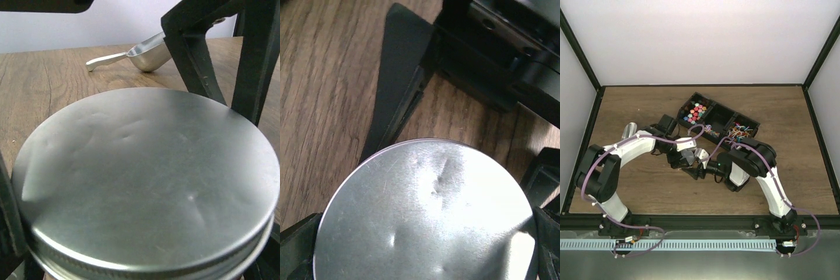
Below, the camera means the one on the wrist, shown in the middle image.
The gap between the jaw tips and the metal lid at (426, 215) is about 1.5cm.
